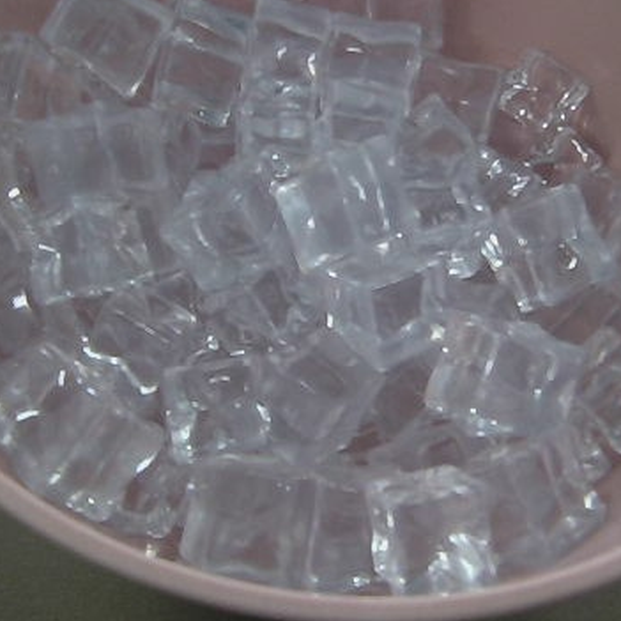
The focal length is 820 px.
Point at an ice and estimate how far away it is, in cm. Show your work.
Pixel: (429, 512)
Opposite edges: (374, 536), (489, 526)
Apparent size = √((489 - 374)² + (536 - 526)²) = 115 px
True size ≈ 2.0 cm
Distance from the camera = focal length · true size / apparent size = 820 · 2.0 / 115 = 14.3 cm
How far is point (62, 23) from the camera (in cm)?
20.2
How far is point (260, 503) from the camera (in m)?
0.15
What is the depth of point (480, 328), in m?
0.18
